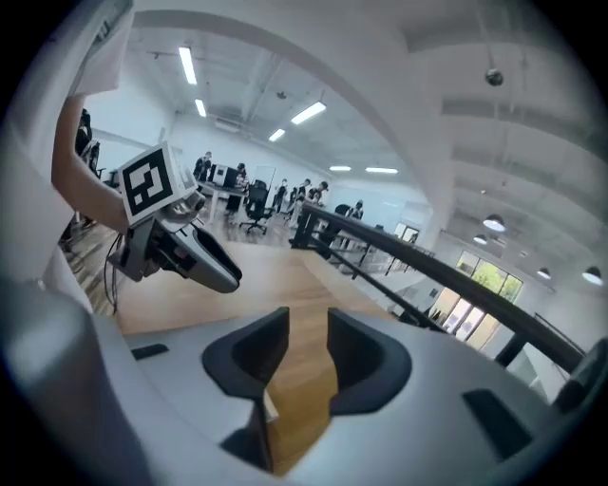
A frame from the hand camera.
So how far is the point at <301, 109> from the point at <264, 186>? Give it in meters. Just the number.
2.70
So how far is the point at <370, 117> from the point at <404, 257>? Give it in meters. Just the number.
1.57
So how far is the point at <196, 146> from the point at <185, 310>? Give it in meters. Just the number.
6.40
